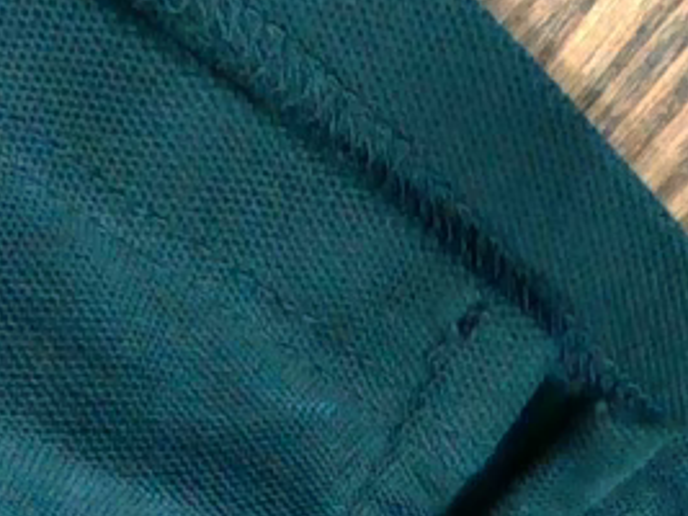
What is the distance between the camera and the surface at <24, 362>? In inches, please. ~3.9 inches
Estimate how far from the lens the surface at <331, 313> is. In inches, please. ~3.5 inches
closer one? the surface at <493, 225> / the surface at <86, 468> the surface at <493, 225>
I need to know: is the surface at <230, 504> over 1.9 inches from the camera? yep
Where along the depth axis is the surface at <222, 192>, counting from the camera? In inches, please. ~3.4 inches
